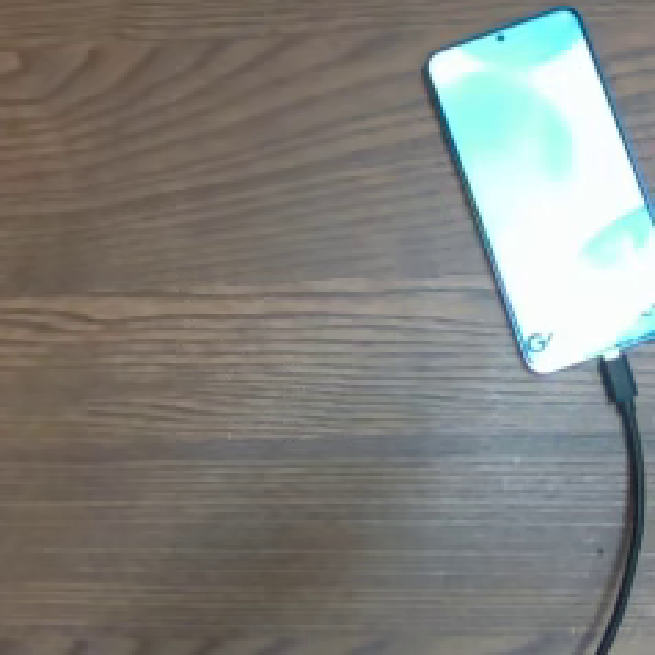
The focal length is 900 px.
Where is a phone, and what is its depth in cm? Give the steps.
Pixel: (593, 298)
Edge pixels: (499, 27), (611, 350)
Size in the image = sqrt((611 - 499)^2 + (350 - 27)^2) = 342 px
Actual size ≈ 15.6 cm
Depth = focal length * actual size / size in the image = 900 * 15.6 / 342 = 41.1 cm
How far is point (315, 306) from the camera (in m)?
0.416
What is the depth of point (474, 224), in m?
0.413
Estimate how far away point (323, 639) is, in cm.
40.8
